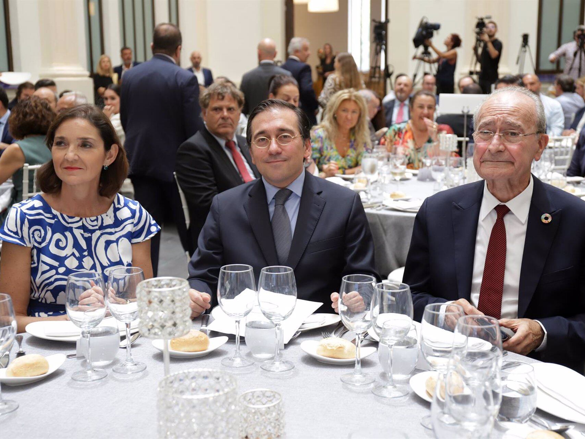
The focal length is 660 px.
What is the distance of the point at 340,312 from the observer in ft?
4.45

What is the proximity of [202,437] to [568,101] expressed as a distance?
28.9 ft

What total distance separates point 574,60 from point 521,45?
103cm

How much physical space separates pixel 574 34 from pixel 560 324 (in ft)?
35.8

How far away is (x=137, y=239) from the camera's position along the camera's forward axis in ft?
7.29

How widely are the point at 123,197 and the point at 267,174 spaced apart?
0.52 meters

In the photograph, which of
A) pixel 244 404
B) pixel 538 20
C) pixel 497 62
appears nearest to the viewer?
pixel 244 404

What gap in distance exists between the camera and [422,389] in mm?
1247

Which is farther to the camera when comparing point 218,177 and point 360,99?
point 360,99

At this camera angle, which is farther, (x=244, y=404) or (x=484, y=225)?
(x=484, y=225)

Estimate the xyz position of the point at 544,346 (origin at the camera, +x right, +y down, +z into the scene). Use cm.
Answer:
(66, 33, 171)

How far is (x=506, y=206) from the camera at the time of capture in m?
1.91

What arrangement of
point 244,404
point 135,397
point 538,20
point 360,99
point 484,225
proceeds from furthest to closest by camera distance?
point 538,20, point 360,99, point 484,225, point 135,397, point 244,404

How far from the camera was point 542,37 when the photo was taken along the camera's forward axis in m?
12.5

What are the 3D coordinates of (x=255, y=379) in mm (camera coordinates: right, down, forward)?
(-77, 328, 1349)

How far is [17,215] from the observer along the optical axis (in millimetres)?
2035

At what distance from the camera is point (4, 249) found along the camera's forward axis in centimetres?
202

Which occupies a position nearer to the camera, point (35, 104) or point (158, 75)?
point (35, 104)

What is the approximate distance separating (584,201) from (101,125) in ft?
5.13

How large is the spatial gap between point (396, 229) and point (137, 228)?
1.54 metres

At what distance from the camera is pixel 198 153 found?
3.69 meters

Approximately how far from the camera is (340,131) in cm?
477

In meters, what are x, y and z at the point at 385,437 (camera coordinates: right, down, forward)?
(0.13, 0.30, 0.91)
